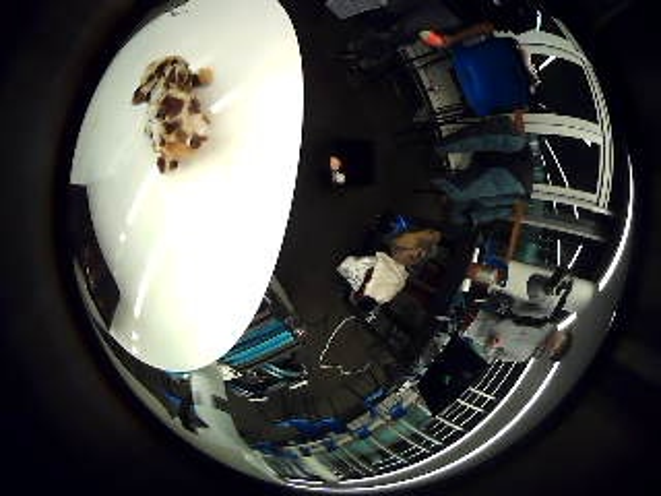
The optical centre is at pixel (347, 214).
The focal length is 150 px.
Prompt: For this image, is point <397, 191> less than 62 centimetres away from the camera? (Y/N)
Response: N

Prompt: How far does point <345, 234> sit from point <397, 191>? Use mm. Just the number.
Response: 650

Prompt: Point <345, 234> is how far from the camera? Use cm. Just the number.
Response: 114.6

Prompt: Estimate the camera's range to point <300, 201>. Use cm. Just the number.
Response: 93.7

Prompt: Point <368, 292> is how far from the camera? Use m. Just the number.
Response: 0.961

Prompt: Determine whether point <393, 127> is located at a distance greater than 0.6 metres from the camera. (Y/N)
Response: Y

